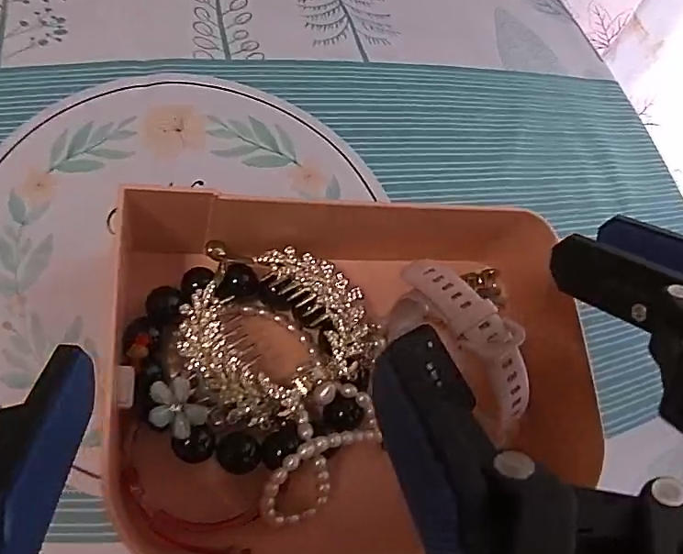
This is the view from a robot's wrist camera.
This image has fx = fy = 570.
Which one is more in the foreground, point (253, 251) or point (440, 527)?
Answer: point (440, 527)
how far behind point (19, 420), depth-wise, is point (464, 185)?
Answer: about 0.204 m
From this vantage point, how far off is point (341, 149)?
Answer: about 0.275 m
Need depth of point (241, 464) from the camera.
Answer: about 0.182 m
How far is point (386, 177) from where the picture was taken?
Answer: about 0.275 m
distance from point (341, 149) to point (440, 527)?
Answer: about 0.220 m
